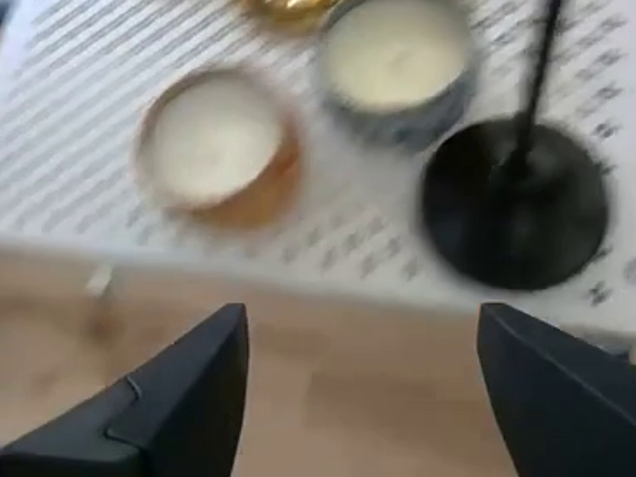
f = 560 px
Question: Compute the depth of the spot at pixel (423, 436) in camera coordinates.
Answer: 312 millimeters.

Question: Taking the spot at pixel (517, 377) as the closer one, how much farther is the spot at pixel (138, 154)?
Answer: 114 millimeters.

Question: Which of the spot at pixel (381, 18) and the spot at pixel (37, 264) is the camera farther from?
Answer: The spot at pixel (37, 264).

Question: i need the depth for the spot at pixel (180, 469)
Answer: 67 millimeters.

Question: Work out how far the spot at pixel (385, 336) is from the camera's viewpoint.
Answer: 335 millimeters.

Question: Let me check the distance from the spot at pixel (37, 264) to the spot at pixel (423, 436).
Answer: 298 millimeters.

